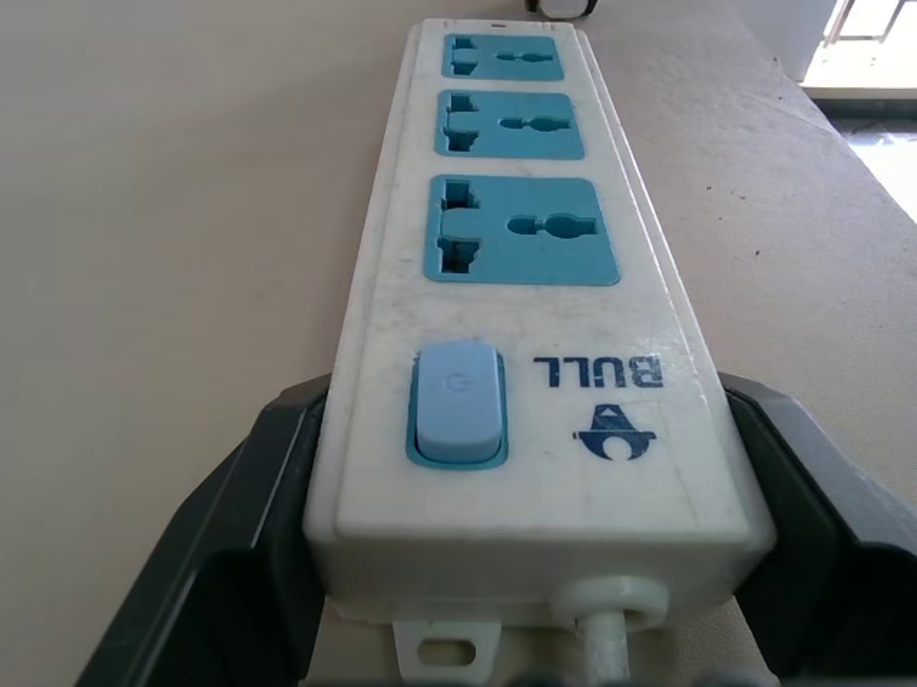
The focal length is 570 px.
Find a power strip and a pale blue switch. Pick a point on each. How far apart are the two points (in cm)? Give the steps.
Power strip: pixel (533, 464), depth ≈ 6.9 cm
Pale blue switch: pixel (460, 428), depth ≈ 7.0 cm
Difference in the image plane ≈ 1.0 cm
Depth difference = 7.0 - 6.9 = 0.1 cm
Distance = √(difference in the image plane² + depth difference²) = √(1.0² + 0.1²) = 1.0 cm
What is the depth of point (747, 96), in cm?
21.0
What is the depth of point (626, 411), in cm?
7.5
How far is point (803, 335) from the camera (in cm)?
12.8
